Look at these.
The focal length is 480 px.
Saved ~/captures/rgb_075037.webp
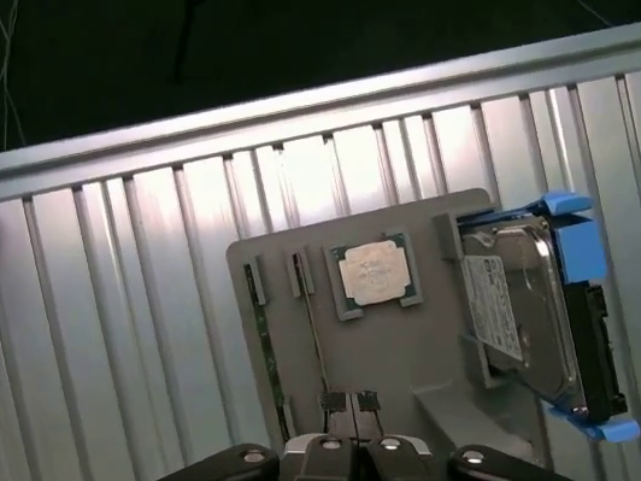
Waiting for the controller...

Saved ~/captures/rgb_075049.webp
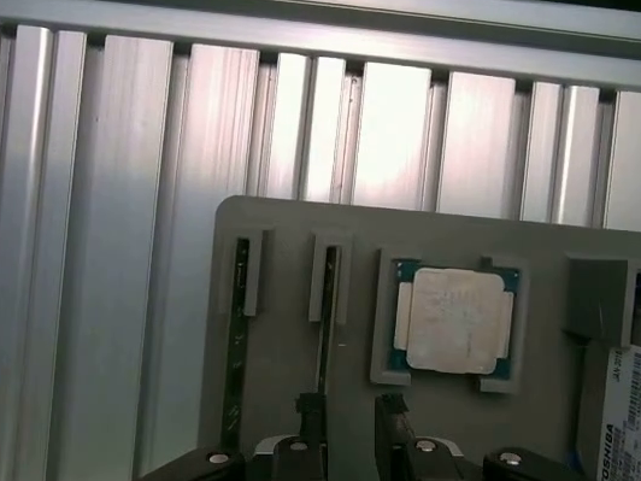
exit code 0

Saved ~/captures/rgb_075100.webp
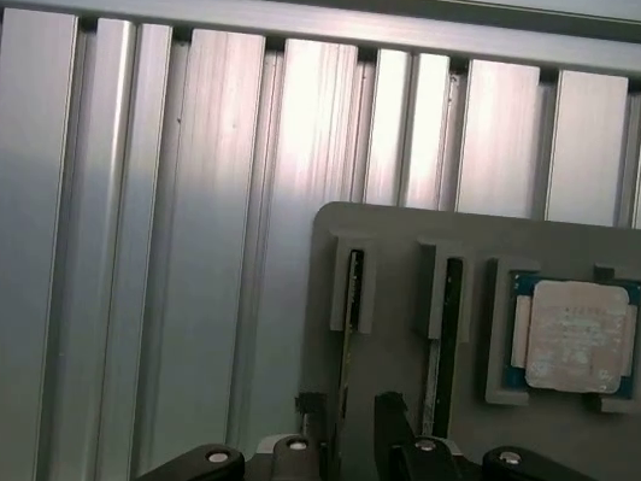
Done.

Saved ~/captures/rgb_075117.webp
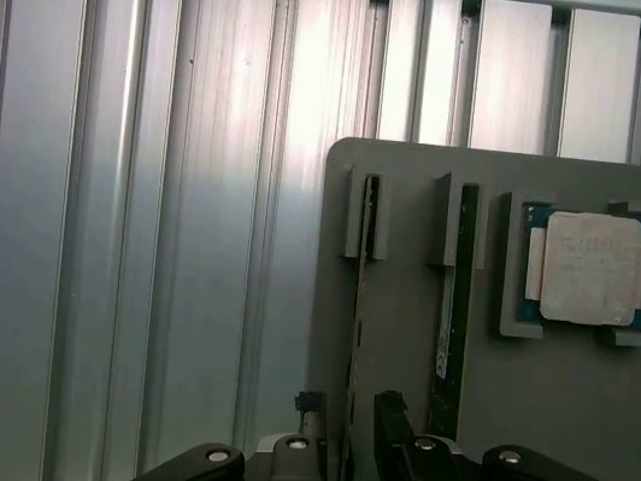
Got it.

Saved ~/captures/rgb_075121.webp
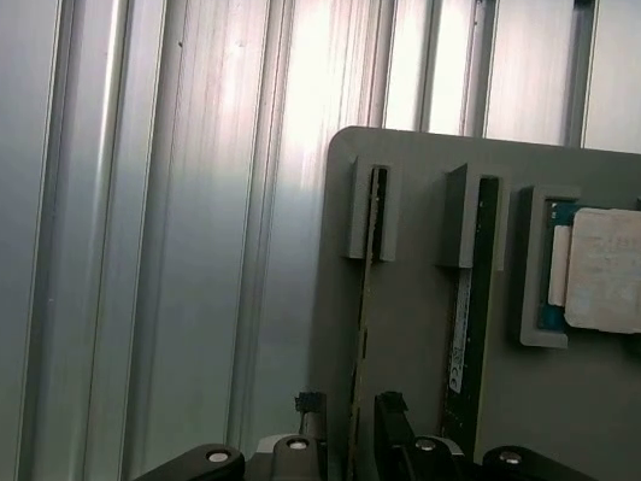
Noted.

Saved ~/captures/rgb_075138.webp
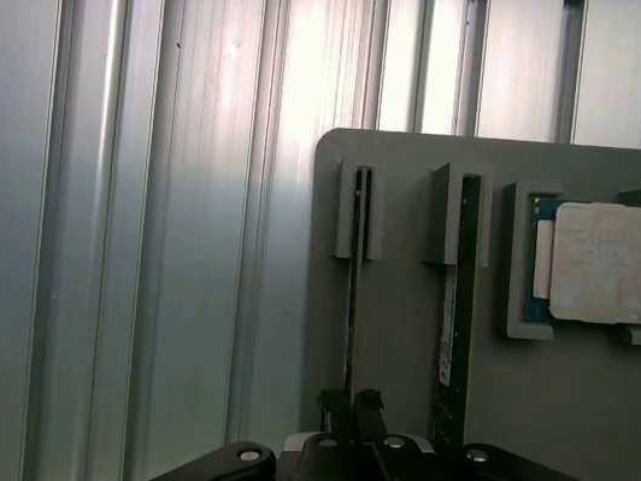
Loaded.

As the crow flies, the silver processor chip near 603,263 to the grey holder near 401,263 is 0.073 m.
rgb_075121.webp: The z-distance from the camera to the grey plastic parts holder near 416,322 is 0.177 m.
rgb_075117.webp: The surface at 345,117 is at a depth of 0.203 m.
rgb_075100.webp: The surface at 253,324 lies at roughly 0.201 m from the camera.
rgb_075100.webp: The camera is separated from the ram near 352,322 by 0.178 m.
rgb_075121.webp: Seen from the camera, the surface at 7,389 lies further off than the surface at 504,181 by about 0.025 m.
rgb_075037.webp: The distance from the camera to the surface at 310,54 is 1.176 m.
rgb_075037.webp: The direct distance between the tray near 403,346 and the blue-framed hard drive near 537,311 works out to 0.138 m.
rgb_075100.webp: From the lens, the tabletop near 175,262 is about 0.200 m away.
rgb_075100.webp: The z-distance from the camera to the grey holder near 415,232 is 0.198 m.
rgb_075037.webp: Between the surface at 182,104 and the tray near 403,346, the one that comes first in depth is the tray near 403,346.
